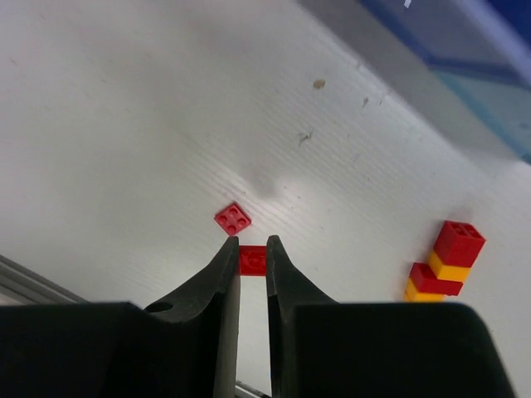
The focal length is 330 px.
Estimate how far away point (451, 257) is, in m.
0.179
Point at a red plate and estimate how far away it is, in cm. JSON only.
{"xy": [234, 217], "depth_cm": 19.0}
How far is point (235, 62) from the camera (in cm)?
15.5
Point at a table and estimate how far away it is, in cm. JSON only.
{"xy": [124, 124], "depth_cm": 17.1}
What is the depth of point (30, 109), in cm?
17.0
